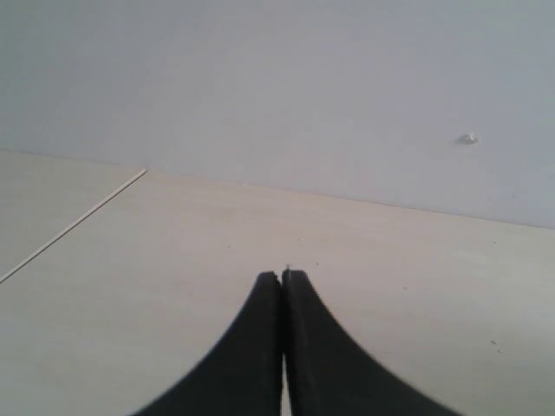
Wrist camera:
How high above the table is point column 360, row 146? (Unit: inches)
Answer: 3.9
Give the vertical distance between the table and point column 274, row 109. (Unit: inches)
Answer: 5.6
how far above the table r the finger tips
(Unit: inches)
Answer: 8.8
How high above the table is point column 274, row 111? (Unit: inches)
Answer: 5.5
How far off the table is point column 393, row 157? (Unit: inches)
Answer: 3.4
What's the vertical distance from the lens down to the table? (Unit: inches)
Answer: 11.9
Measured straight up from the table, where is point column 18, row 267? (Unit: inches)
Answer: 0.0
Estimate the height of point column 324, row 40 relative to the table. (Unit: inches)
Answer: 9.9
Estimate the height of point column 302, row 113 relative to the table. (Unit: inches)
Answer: 5.5
